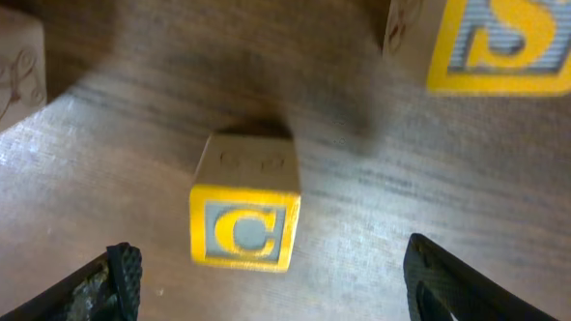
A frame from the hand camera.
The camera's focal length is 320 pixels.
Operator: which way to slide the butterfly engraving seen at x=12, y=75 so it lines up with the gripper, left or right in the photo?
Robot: right
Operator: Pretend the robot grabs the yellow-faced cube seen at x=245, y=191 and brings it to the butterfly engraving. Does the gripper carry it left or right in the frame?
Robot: left
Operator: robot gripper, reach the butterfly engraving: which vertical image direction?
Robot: up
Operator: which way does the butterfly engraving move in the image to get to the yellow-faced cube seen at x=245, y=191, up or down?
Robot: down
